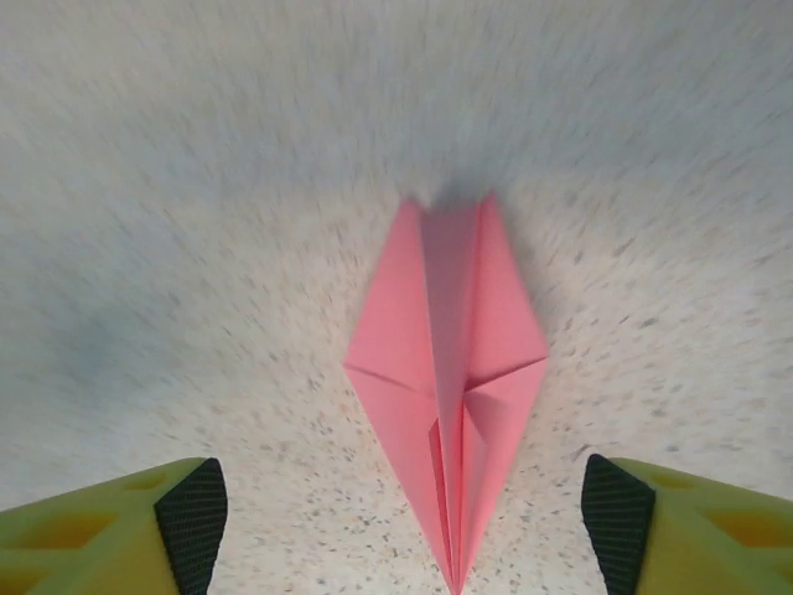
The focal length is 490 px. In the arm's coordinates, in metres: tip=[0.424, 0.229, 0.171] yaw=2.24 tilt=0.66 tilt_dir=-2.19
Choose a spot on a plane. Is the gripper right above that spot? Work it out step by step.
Plane: pixel (446, 384)
Where the gripper would land: (470, 423)
Gap right in the image ≈ -0.011 m
Gap up in the image ≈ 0.019 m
Image right, in the arm's axes = (cos(yaw), sin(yaw)) = (cos(2.24), sin(2.24)) = (-0.620, 0.784)
Image up, in the arm's axes = (-sin(yaw), cos(yaw)) = (-0.784, -0.620)
Move = gap right · image right + gap up · image up = -0.011 · (-0.620, 0.784) + 0.019 · (-0.784, -0.620) = (-0.008, -0.020) m
Target = tip + move = (0.424, 0.229) + (-0.008, -0.020) = (0.416, 0.209) m
Distance to move = √((-0.008)² + (-0.020)²) = 0.022 m
Lined up (within 0.02 m)? 0.022 ≥ 0.02, so no
